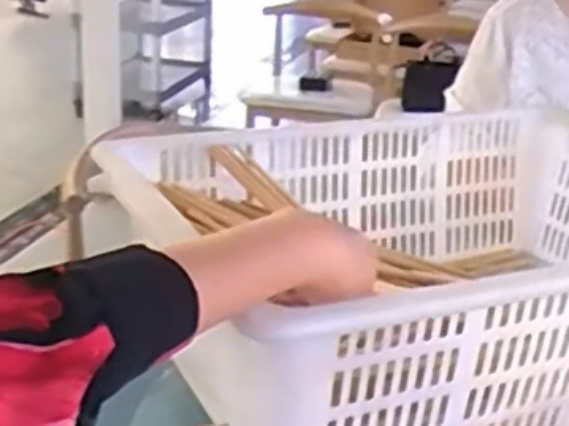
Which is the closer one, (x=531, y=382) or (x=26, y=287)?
(x=26, y=287)

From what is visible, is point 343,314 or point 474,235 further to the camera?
point 474,235

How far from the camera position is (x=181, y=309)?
418mm

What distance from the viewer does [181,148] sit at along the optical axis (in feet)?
2.586

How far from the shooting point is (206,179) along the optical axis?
79.8cm

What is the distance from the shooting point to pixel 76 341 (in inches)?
14.44

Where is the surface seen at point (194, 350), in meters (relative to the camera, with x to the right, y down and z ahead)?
(-0.063, 0.097, 0.627)

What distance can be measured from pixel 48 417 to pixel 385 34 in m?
2.272

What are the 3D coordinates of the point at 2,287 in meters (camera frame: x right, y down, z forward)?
(-0.119, 0.032, 0.381)

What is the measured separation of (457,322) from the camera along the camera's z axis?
1.752 feet

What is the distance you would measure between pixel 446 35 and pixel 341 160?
5.965 feet

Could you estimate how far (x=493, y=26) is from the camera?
3.877 feet

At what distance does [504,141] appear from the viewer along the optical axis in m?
0.908

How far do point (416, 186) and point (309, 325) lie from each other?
442 millimetres

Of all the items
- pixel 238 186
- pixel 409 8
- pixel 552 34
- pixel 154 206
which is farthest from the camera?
pixel 409 8

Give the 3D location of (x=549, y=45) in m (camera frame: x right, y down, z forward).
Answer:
(0.347, -0.220, 1.156)

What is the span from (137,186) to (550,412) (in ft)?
1.123

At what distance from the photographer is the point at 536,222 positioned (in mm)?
922

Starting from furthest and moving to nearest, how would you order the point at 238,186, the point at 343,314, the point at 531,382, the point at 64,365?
the point at 238,186, the point at 531,382, the point at 343,314, the point at 64,365

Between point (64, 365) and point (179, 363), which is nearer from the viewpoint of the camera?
point (64, 365)

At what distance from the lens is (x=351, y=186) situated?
0.857 metres

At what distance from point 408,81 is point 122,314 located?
6.666 ft

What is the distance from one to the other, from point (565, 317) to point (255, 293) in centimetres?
22.3
